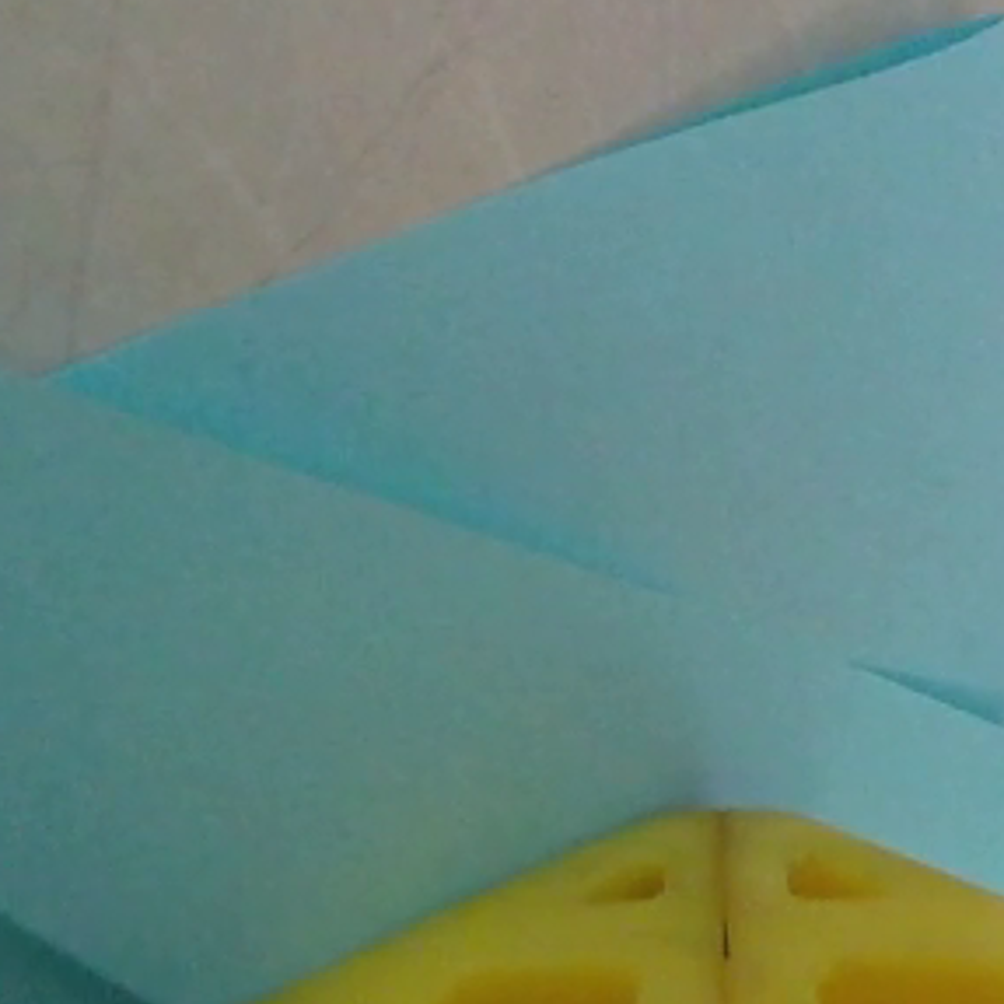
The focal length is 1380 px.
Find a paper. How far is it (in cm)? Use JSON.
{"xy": [208, 711], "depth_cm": 6.4}
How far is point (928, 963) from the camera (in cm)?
7.1
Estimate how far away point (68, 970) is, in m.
0.06
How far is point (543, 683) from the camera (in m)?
0.08
